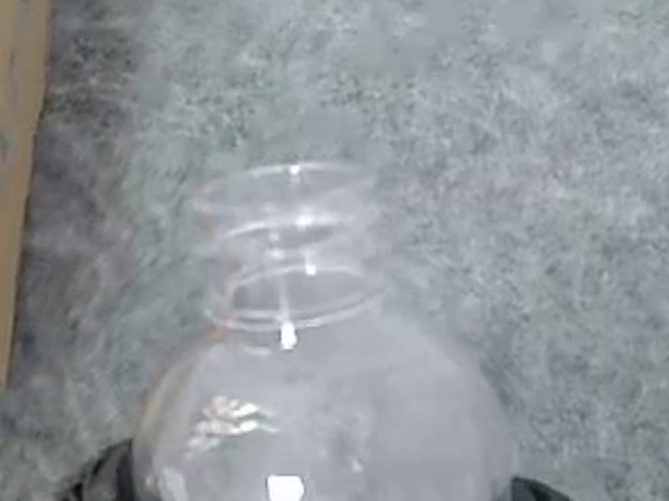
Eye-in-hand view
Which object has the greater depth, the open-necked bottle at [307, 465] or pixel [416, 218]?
pixel [416, 218]
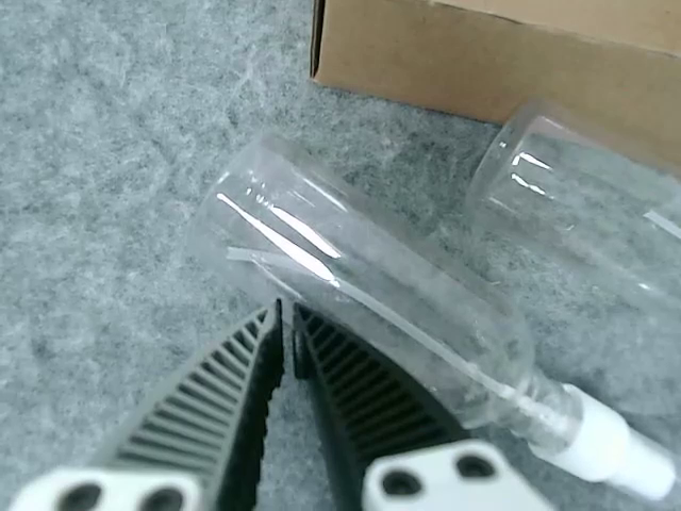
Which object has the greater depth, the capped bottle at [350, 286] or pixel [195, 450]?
capped bottle at [350, 286]
